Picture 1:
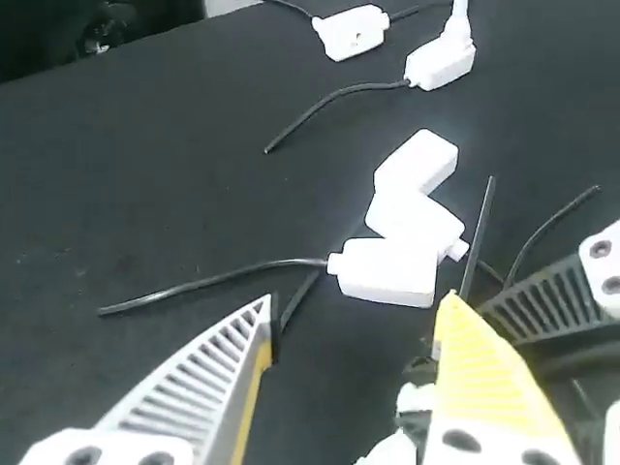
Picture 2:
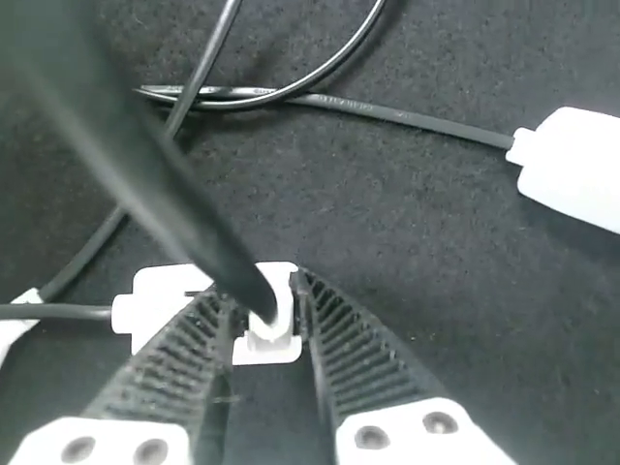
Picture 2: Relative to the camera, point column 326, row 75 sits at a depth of 6 inches.
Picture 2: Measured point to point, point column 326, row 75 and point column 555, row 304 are 4 inches apart.
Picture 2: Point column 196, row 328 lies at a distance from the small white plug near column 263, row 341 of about 1 inch.
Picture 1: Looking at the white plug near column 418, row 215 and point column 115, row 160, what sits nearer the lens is the white plug near column 418, row 215.
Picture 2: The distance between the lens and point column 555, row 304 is 6 inches.
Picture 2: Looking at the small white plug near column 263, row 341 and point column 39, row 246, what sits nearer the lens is the small white plug near column 263, row 341.
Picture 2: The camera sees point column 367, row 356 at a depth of 4 inches.
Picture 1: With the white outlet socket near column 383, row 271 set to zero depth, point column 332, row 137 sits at 3 inches.
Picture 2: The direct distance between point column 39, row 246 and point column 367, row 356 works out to 5 inches.
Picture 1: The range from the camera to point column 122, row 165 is 12 inches.
